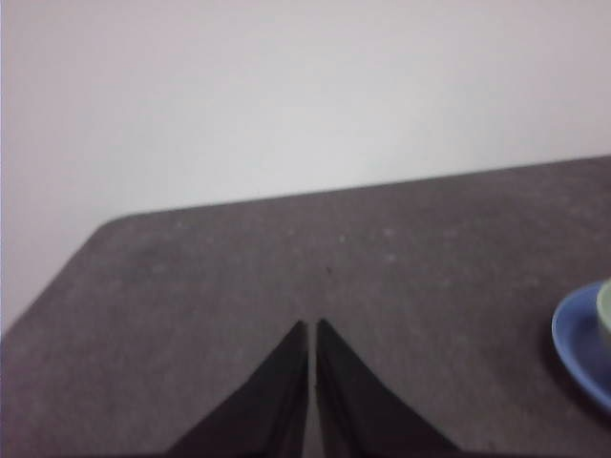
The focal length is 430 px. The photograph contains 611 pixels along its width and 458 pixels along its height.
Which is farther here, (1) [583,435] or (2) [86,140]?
(2) [86,140]

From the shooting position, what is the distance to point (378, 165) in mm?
739

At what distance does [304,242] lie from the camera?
0.58 metres

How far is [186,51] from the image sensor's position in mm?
638

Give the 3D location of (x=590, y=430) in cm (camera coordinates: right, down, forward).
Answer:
(18.3, 13.3, 28.6)

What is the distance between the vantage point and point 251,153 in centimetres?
70.7

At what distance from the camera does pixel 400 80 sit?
0.69 metres

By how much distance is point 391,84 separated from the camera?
0.69 metres

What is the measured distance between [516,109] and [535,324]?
0.46 meters

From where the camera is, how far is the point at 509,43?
68.0cm

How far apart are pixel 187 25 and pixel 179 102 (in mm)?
110

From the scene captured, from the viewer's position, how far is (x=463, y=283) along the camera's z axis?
0.46m

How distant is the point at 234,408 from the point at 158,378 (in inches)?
12.86

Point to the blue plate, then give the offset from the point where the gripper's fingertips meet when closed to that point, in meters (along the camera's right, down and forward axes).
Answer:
(578, 347), offset (0.213, 0.066, 0.229)

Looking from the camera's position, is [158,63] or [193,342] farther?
[158,63]

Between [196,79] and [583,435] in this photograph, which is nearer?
[583,435]

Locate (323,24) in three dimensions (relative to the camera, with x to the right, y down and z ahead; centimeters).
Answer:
(1.6, -30.3, 64.1)

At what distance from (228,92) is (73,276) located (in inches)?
13.42
